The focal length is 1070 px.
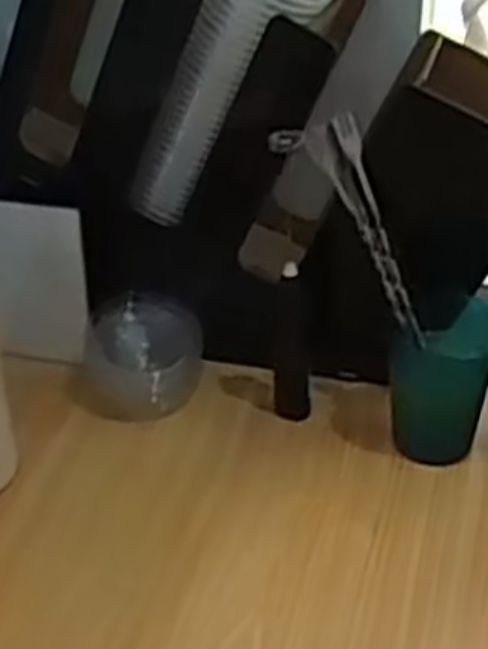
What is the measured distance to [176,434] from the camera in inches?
32.35

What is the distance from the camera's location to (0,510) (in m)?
0.786

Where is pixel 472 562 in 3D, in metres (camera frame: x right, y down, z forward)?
(0.152, 0.159, 0.720)

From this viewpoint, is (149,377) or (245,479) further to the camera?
(149,377)

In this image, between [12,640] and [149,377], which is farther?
[149,377]

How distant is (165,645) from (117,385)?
0.252m

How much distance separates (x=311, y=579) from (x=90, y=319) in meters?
0.291

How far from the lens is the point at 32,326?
86.9cm

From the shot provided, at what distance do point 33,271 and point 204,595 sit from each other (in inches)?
11.99

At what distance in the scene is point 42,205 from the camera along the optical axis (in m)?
0.841

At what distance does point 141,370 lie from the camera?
865 millimetres

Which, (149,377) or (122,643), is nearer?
(122,643)

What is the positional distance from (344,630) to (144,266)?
336 mm

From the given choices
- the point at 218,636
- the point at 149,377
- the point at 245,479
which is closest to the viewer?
the point at 218,636

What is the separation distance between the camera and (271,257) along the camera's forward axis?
2.999 ft

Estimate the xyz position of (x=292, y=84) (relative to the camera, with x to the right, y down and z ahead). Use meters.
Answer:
(0.035, -0.176, 0.803)

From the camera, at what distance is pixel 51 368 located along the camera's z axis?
881mm

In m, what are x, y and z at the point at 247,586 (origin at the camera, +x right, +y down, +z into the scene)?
(0.002, 0.175, 0.709)

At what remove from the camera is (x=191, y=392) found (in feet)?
2.859

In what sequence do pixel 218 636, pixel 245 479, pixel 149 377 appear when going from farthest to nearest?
pixel 149 377
pixel 245 479
pixel 218 636

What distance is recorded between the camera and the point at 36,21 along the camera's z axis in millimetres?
827

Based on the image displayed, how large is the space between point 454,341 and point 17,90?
0.404m

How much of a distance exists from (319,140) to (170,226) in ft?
0.534
